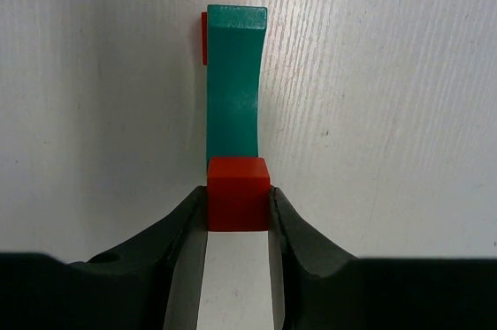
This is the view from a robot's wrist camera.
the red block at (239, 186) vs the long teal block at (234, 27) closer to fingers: The red block.
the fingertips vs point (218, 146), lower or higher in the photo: Lower.
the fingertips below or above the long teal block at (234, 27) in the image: Below.
